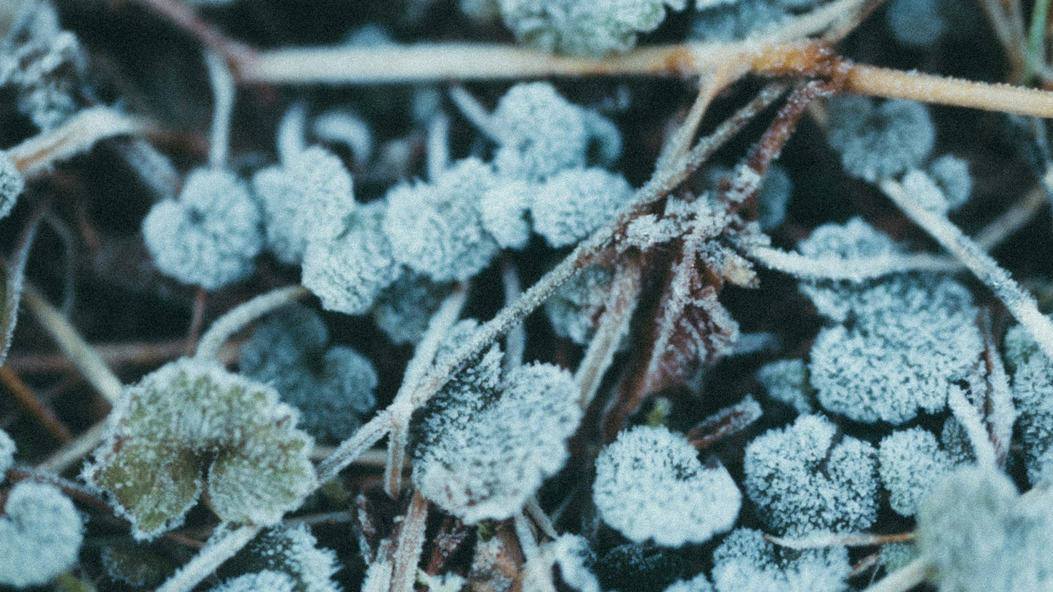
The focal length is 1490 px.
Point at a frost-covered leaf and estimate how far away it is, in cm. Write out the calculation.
Pixel: (202, 450)
Edge pixels: (101, 448), (307, 452)
Span in pixels = √((307 - 101)² + (452 - 448)²) = 206 px
True span ≈ 1.7 cm
Distance from the camera = focal length · true span / span in pixels = 1490 · 1.7 / 206 = 12.3 cm
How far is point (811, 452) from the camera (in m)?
0.126
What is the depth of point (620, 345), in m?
0.130
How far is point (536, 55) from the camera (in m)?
0.142
